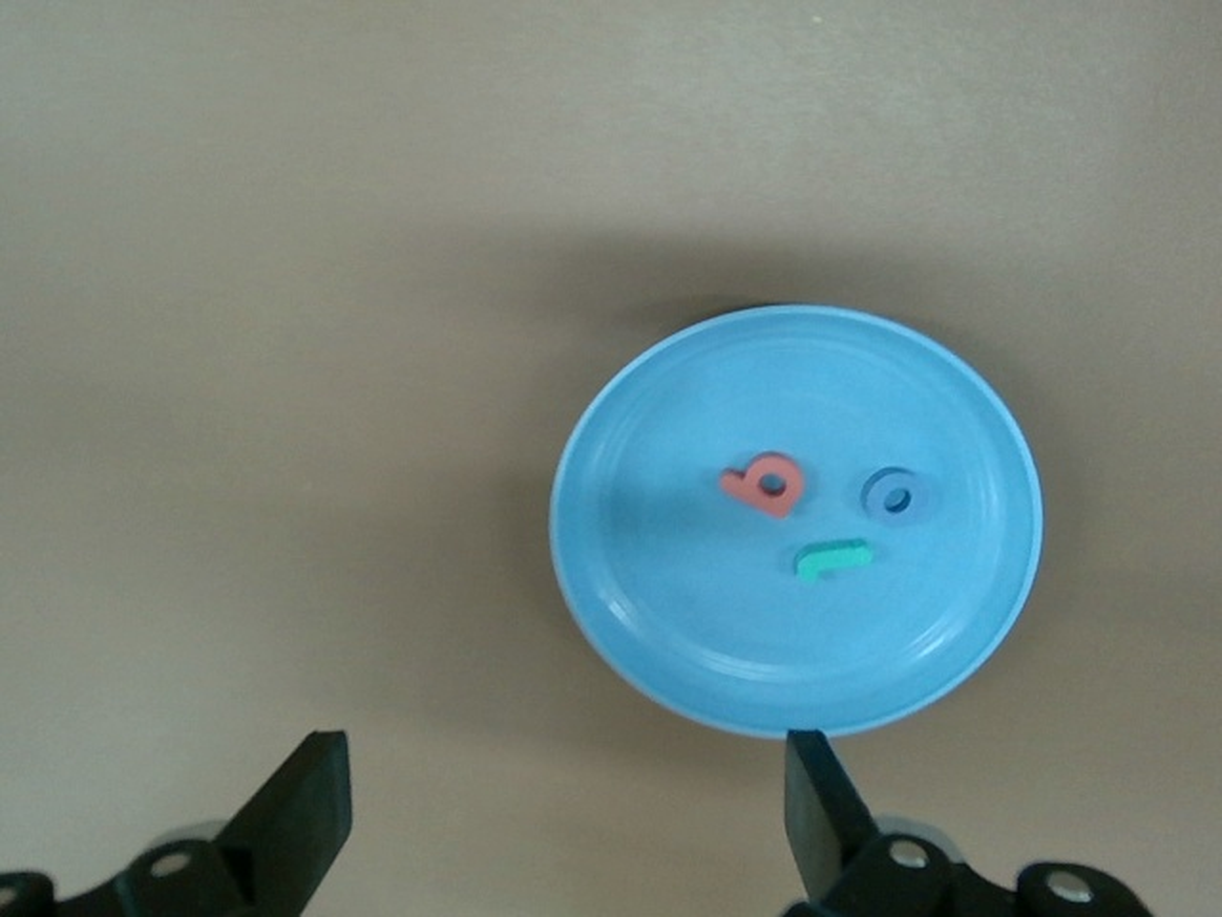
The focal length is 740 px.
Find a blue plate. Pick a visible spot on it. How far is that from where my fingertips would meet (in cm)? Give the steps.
Where the fingertips would meet: pixel (570, 746), depth ≈ 16.4 cm
Blue plate: pixel (766, 612), depth ≈ 33.4 cm
Ahead = object depth - fingertip depth = 33.4 - 16.4 = 17.0 cm
Right of the fingertips ≈ 7.8 cm
Down from the fingertips ≈ 0.3 cm
Total distance = √(ahead² + right² + down²) = √(17.0² + 7.8² + 0.3²) = 18.7 cm
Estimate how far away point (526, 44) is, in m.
0.273
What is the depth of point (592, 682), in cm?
37.2
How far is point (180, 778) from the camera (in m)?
0.446
